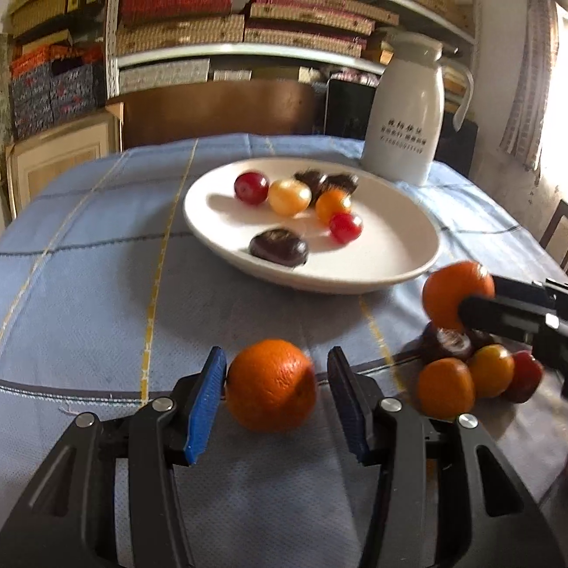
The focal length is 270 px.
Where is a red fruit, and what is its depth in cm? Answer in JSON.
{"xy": [251, 186], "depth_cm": 26.5}
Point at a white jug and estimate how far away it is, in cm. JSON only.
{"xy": [406, 113], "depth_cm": 34.2}
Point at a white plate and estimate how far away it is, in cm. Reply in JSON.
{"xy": [397, 245], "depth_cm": 25.5}
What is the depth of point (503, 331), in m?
0.09
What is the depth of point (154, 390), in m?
0.14
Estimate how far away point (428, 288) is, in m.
0.13
